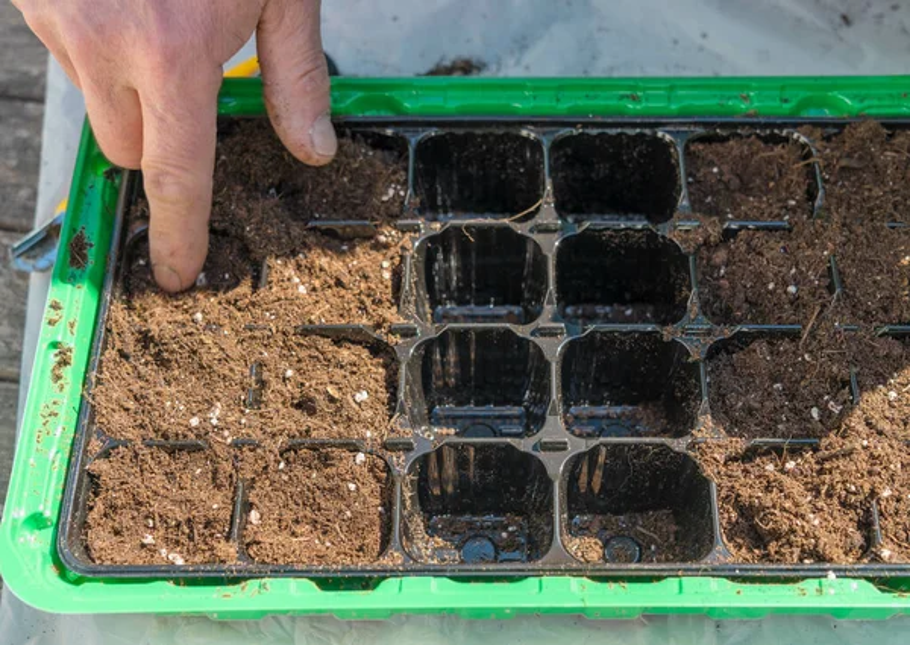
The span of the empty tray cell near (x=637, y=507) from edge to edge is 5 centimeters.
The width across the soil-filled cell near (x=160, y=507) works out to 5 centimeters.
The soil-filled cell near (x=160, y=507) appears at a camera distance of 44 centimeters.
